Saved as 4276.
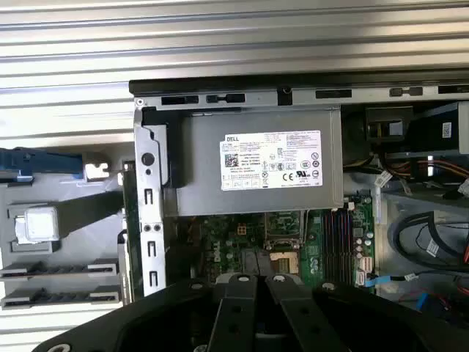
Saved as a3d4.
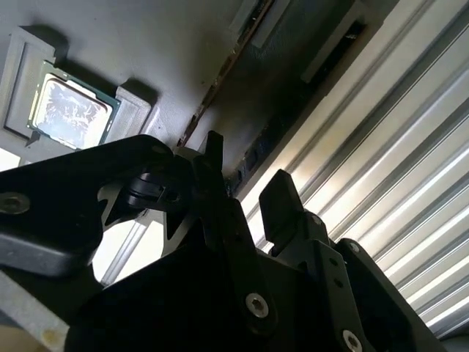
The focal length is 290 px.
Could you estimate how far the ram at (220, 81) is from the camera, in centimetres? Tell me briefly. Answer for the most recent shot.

Around 14.3 cm.

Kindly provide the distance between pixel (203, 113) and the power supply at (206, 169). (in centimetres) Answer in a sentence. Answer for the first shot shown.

I get 4.2 cm.

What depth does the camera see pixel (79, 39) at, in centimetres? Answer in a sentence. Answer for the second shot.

It's roughly 13.4 cm from the lens.

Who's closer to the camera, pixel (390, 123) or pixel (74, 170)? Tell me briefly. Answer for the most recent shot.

Closer: pixel (74, 170)

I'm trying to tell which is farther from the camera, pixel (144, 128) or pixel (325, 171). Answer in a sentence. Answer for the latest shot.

I'd go with pixel (325, 171).

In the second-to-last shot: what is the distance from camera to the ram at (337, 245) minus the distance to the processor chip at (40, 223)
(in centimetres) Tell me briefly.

by 13.1 cm

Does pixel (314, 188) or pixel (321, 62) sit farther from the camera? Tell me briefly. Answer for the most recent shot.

Pixel (314, 188).

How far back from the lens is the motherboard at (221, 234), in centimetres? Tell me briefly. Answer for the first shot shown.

Close to 36.8 cm.

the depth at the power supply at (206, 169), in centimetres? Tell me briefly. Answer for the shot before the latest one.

Around 22.3 cm.

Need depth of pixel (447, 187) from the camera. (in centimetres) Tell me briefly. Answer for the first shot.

Close to 34.9 cm.

